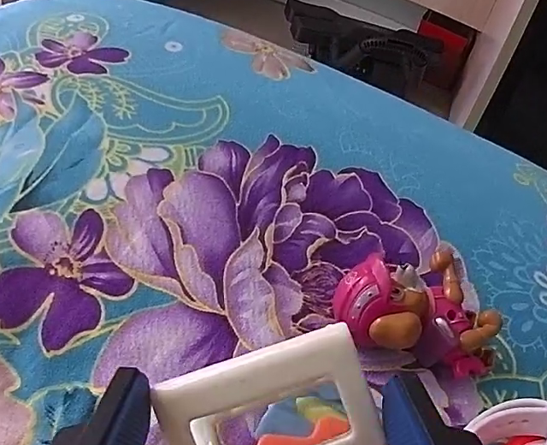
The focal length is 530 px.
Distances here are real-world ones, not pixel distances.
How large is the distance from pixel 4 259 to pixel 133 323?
0.07 meters

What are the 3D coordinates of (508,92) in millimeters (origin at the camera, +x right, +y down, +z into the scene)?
(576, -321, 1172)

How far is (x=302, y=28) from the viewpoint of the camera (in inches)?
46.45

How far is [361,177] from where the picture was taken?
0.32 meters

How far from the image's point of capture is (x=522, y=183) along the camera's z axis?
347mm

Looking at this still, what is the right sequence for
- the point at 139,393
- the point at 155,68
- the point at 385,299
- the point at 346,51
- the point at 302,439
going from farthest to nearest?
the point at 346,51 → the point at 155,68 → the point at 385,299 → the point at 302,439 → the point at 139,393

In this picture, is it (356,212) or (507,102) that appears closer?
(356,212)

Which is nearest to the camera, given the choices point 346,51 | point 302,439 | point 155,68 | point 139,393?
point 139,393

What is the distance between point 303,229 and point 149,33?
216 millimetres

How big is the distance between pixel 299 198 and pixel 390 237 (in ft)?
0.18

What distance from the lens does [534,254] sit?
0.30m

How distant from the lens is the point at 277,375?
0.388 ft

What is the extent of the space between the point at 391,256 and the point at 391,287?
0.06 meters

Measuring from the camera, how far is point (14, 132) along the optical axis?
272 millimetres

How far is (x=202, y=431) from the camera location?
0.12 metres

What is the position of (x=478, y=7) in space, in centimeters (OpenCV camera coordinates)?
(53.3, -56.2, 121.3)

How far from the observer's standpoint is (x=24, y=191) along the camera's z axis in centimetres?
24.3

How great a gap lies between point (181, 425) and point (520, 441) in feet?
0.51

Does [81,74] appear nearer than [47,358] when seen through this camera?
No

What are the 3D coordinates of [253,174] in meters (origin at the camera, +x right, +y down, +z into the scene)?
(-0.011, -0.027, 0.296)

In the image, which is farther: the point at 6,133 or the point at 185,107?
the point at 185,107

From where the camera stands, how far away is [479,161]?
0.36 m

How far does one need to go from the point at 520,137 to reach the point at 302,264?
3.731 ft
